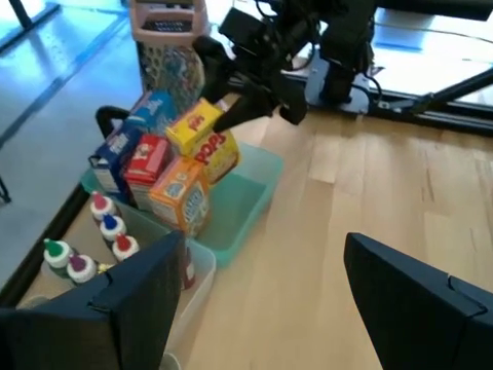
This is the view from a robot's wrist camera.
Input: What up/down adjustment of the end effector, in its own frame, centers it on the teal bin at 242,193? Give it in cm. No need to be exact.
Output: The gripper's vertical error to the teal bin at 242,193, expressed in its own frame, is 14 centimeters down.
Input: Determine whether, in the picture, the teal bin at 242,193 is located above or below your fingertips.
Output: The teal bin at 242,193 appears above the fingertips in the picture.
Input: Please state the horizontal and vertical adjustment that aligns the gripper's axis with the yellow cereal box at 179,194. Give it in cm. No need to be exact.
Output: Move the gripper 7 centimeters to the left and 9 centimeters down.
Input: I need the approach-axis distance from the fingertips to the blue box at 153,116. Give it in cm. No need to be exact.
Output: It's 39 centimeters.
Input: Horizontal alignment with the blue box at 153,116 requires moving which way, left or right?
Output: Should be left.
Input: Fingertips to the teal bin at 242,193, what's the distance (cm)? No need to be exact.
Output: The teal bin at 242,193 is 44 centimeters away.
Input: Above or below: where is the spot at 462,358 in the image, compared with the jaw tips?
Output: The spot at 462,358 appears below the jaw tips in the image.
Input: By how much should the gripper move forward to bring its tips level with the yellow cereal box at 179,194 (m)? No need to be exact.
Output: The yellow cereal box at 179,194 is 0.27 meters ahead.
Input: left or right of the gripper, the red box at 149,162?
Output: Left, as far as I can tell.
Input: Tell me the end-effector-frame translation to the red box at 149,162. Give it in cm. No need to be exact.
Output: The hand-frame displacement from the fingertips to the red box at 149,162 is 12 centimeters to the left, 6 centimeters down and 31 centimeters forward.
